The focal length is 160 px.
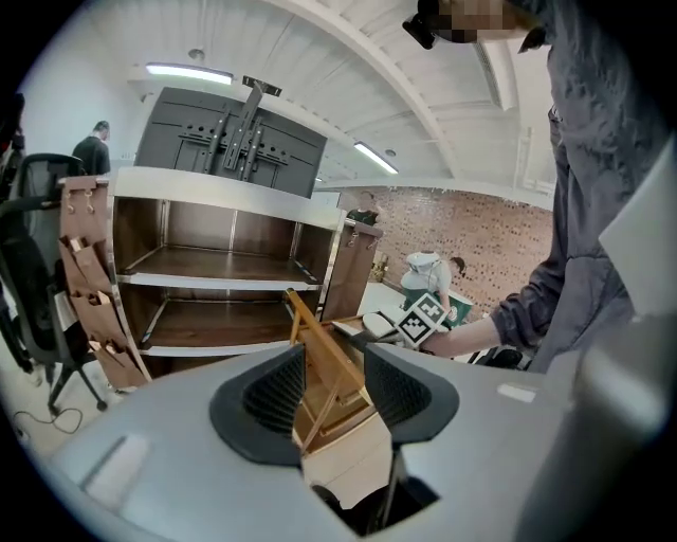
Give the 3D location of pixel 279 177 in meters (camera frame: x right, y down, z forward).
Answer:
(-0.373, -0.591, 0.903)

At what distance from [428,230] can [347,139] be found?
8.078ft

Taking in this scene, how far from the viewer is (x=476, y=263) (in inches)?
89.31

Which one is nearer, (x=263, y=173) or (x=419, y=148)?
(x=263, y=173)

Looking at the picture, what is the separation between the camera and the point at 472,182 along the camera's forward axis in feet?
7.503

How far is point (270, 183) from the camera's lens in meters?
0.884

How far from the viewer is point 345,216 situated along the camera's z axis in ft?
1.827

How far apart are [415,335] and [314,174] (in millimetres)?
1144

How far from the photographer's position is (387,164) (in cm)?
259.9

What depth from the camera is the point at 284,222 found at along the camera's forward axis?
0.854 metres

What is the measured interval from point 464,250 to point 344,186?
13.240 ft

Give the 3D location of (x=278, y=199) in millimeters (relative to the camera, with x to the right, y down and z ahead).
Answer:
(-170, -200, 418)

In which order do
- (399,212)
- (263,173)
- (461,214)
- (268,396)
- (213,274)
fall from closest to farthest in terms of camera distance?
1. (268,396)
2. (213,274)
3. (263,173)
4. (461,214)
5. (399,212)

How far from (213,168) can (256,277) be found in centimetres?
67.3

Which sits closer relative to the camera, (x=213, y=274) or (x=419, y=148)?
(x=213, y=274)

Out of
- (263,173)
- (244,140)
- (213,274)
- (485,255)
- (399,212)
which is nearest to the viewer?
(213,274)

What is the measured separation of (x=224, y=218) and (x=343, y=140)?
306.0 cm

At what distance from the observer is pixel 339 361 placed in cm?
29.2

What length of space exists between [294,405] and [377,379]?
0.063 metres

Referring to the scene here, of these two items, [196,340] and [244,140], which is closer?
[196,340]

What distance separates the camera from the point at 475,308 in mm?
2218

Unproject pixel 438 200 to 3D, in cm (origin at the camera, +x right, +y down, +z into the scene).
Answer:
(204.8, -141.8, 280.9)

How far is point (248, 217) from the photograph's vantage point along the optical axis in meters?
0.739
